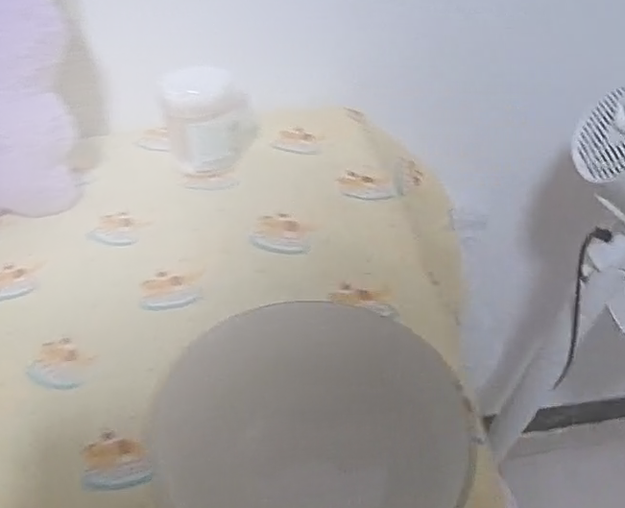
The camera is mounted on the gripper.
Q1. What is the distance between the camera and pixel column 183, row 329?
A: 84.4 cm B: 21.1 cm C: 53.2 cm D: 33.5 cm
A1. D

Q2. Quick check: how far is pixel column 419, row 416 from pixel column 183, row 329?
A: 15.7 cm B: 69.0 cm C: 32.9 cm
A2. A

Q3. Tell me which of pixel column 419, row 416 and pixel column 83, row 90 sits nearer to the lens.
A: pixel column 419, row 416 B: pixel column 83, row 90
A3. A

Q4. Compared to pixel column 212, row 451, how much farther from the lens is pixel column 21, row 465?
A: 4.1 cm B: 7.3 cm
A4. A

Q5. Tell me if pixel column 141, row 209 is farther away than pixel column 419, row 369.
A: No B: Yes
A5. B

